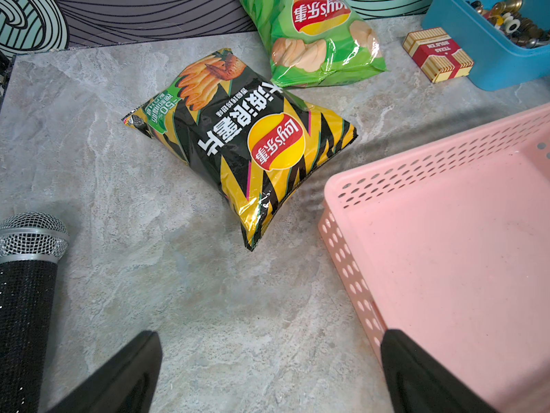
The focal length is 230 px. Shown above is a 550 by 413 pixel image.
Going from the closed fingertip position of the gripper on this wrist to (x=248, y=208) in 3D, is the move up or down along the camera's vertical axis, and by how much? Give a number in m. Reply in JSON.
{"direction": "up", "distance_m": 0.050}

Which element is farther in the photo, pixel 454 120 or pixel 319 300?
pixel 454 120

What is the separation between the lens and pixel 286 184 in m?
0.223

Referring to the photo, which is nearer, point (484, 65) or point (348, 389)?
point (348, 389)

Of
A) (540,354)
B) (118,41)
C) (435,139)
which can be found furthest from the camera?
(118,41)

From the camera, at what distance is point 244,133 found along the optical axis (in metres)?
0.227

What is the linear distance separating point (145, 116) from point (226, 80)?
98mm

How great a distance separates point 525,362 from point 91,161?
0.499 metres

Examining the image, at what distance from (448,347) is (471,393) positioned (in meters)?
0.206

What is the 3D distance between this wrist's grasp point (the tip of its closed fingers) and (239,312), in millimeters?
139

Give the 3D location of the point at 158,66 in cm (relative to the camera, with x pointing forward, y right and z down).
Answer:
(35.0, -17.6, -19.9)

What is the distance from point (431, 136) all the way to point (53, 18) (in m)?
0.578

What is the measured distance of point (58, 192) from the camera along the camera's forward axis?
25.8 centimetres

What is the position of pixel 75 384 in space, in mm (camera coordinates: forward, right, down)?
(189, -169, 141)

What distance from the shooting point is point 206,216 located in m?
0.259

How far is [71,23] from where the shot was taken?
355mm

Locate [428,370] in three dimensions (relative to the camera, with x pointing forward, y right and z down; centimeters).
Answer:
(7.0, 4.7, 4.7)

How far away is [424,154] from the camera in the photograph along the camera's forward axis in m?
0.217

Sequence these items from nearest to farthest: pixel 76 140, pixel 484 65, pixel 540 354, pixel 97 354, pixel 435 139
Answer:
pixel 97 354 → pixel 540 354 → pixel 76 140 → pixel 435 139 → pixel 484 65

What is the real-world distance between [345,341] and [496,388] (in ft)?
0.453

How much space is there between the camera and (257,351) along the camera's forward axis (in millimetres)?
210

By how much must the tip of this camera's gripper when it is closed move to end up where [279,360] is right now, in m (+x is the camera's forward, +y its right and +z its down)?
(0.114, 0.006, 0.079)

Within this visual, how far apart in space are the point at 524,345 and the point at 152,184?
415 millimetres

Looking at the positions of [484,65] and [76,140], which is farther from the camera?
[484,65]

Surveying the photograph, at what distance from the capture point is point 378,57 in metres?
0.317

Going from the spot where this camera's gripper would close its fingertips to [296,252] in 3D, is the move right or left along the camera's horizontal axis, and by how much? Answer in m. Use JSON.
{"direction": "right", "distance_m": 0.024}

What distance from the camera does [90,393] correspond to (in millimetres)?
62
